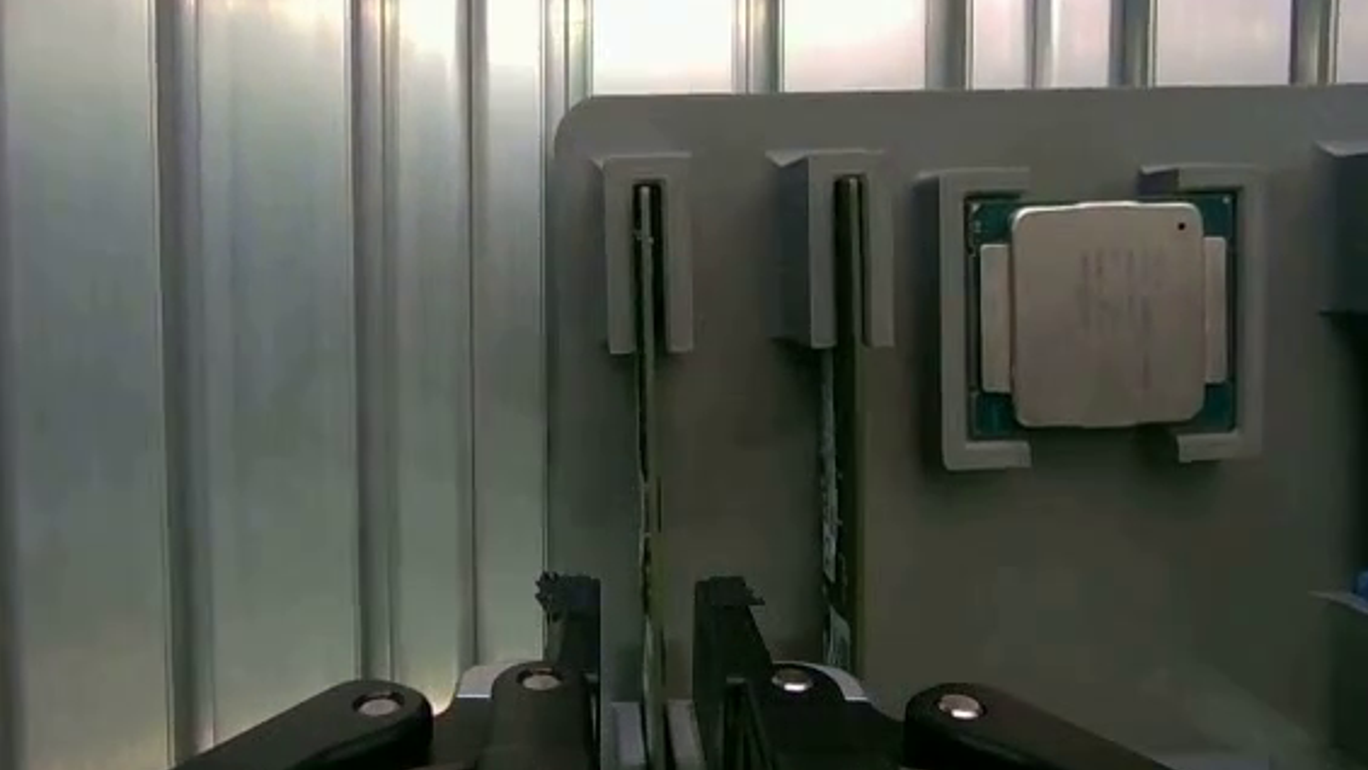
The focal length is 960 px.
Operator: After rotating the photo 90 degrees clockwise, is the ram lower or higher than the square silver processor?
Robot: higher
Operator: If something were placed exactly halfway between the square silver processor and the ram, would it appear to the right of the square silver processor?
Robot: no
